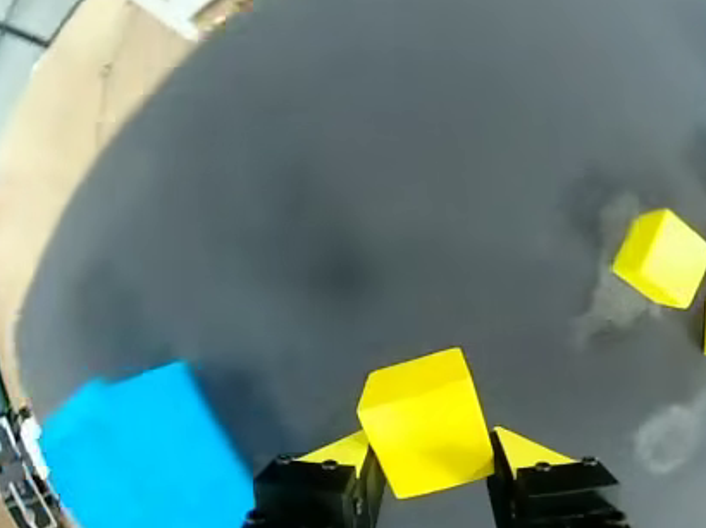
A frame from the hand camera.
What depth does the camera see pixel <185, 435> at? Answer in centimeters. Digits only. 16.1
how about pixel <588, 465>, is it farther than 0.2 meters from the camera no
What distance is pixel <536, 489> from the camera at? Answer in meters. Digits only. 0.062
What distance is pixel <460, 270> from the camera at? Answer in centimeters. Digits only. 15.4
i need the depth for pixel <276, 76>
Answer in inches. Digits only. 7.0
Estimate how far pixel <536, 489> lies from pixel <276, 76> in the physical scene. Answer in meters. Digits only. 0.211
